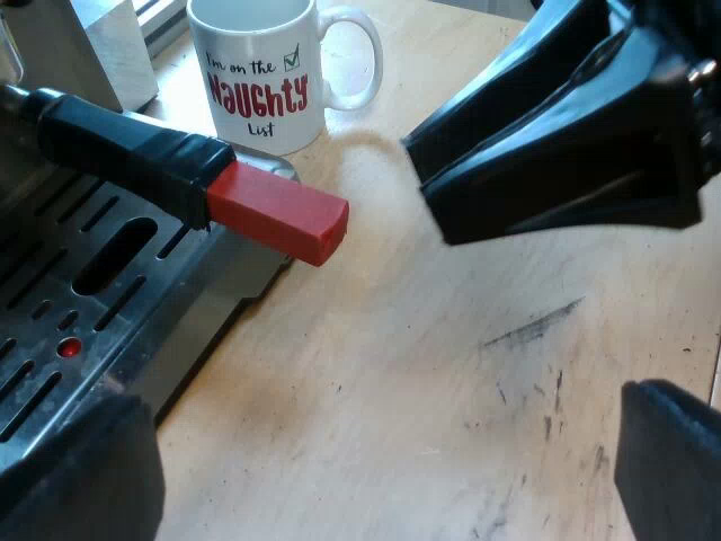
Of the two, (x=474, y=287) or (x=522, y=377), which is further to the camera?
(x=474, y=287)

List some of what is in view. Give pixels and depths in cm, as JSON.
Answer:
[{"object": "white mug", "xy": [259, 73], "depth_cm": 43.1}]

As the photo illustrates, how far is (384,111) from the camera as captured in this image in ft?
1.69

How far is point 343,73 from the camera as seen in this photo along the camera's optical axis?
1.797 ft

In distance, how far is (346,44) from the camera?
0.57m

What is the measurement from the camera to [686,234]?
0.43m

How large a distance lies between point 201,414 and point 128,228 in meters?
0.10

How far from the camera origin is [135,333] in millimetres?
316

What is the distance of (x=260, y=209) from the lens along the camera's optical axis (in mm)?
229

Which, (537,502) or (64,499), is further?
(537,502)

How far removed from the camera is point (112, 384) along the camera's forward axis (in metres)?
0.30

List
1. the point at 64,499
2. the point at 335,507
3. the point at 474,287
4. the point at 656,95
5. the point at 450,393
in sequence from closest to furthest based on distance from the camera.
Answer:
the point at 64,499
the point at 656,95
the point at 335,507
the point at 450,393
the point at 474,287

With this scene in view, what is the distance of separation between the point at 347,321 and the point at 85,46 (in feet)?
0.71

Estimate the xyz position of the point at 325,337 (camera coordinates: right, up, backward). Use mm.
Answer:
(-25, -28, -381)

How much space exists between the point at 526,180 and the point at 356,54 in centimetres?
40.7

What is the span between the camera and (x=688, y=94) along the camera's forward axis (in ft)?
0.55

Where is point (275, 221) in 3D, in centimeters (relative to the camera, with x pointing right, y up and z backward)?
(-3.1, 2.2, -22.6)

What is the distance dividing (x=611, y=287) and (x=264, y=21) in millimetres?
294
